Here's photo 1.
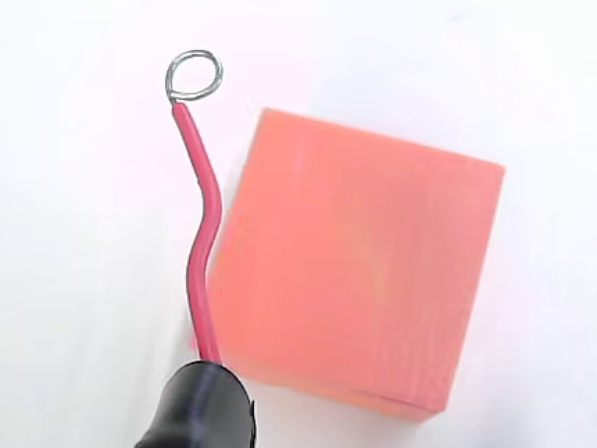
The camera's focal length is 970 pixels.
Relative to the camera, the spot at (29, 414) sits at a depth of 0.214 m.
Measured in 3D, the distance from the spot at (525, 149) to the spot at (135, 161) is 0.095 m.
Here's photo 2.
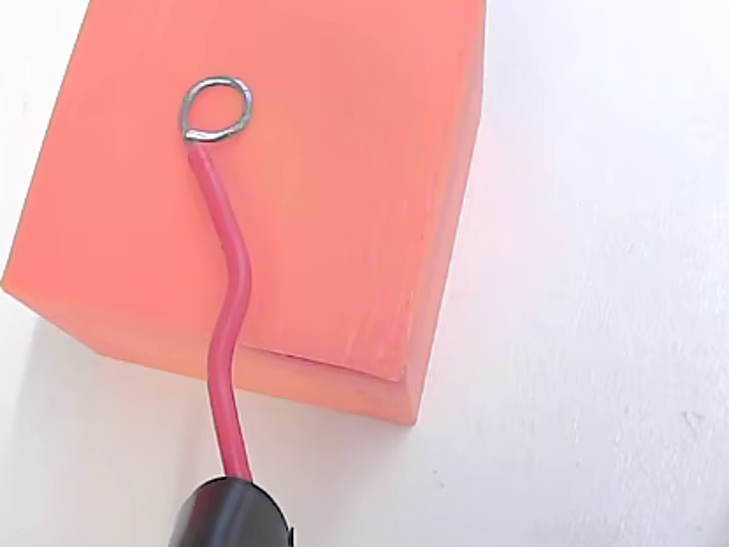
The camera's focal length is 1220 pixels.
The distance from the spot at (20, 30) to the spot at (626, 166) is 0.100 m.
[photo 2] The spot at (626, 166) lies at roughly 0.178 m from the camera.
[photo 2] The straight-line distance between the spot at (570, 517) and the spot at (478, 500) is 0.013 m.
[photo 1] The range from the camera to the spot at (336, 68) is 0.234 m.
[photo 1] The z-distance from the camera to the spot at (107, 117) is 0.233 m.
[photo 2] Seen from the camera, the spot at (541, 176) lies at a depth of 0.179 m.
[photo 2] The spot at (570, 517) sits 0.166 m from the camera.
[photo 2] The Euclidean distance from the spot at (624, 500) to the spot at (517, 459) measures 0.017 m.
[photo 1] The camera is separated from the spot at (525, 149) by 0.228 m.
